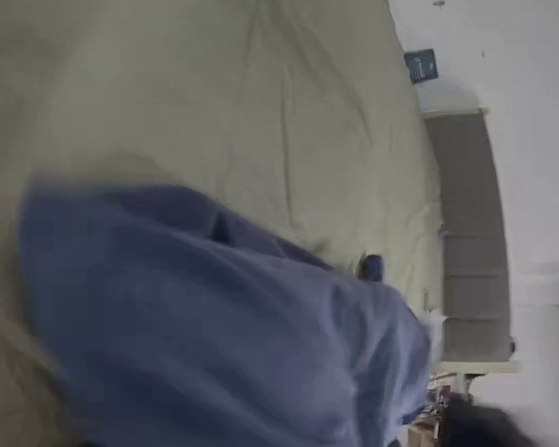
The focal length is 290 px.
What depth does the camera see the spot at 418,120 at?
Close to 88.5 centimeters.
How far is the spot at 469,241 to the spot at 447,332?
The distance is about 36.1 centimeters.
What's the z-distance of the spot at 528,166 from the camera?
Maybe 141.6 centimeters.
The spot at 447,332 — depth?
90.4 centimeters.
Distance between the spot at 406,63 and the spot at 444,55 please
Best guess: 16.3 centimeters.
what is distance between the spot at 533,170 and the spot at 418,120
~131.9 centimeters
